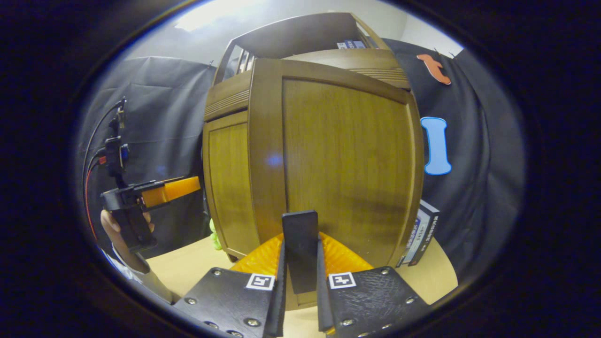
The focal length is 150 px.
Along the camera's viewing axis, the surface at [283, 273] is 2.9 inches out.
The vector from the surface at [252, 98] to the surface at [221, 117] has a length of 10.2 inches.
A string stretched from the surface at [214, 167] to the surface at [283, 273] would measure 13.6 inches.
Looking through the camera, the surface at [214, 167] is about 13.2 inches away.
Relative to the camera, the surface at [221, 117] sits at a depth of 13.1 inches.
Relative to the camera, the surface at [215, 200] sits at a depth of 14.1 inches.
